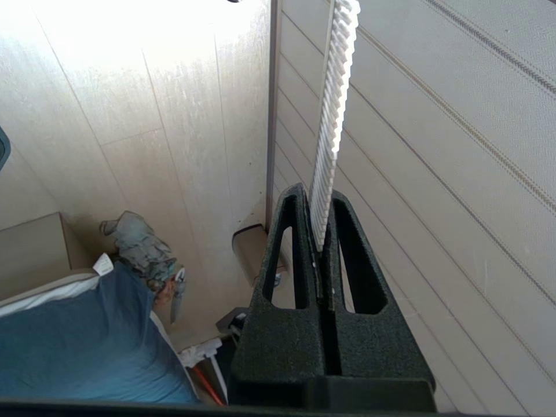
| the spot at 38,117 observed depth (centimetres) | 97.1 |
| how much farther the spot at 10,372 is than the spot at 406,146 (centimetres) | 18.0 |
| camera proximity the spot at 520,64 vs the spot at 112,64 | spot at 520,64 |
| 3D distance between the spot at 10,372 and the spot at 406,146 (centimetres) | 105.9 |
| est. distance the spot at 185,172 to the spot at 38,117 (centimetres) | 48.3 |
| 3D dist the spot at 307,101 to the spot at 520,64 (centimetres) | 61.5 |
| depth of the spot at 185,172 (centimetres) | 134.1 |
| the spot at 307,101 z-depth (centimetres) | 103.5 |
